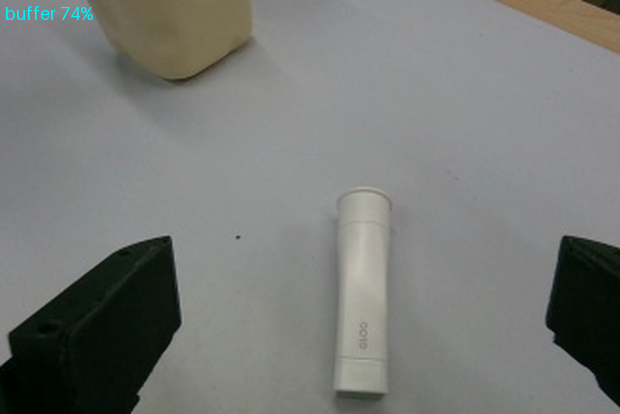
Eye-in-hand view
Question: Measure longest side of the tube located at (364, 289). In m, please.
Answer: 0.088 metres

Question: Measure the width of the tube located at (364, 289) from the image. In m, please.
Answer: 0.020 metres

